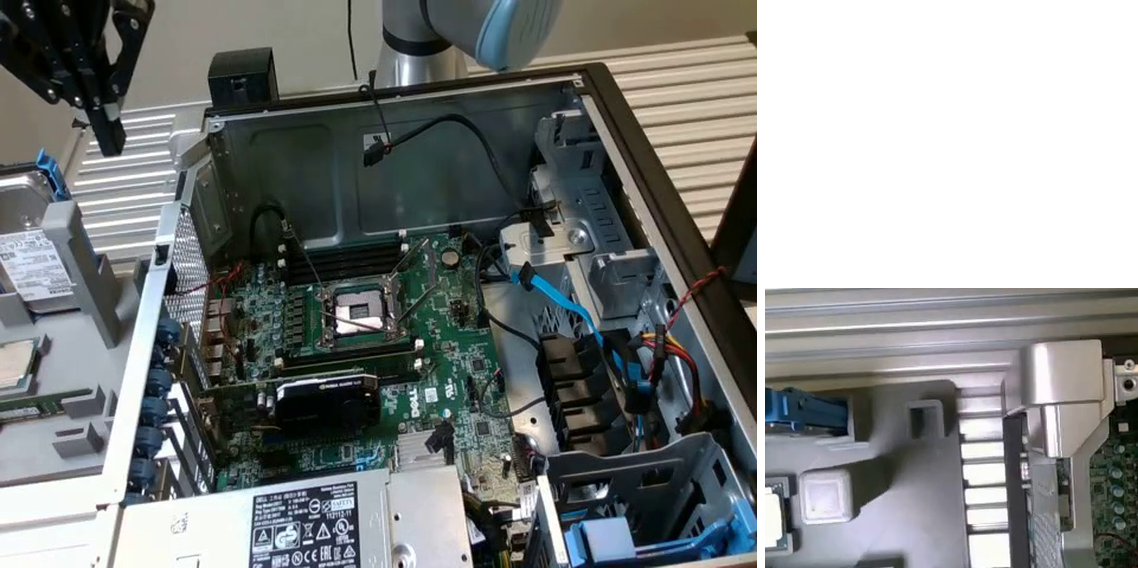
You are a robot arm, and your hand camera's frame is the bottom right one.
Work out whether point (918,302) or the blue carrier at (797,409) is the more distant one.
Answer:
point (918,302)
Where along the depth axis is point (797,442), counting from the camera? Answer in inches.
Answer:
14.6 in
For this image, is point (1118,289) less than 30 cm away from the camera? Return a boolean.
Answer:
false
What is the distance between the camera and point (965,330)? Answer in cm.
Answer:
37.0 cm
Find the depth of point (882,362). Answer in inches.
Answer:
14.7 in
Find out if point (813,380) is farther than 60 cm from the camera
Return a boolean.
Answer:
false
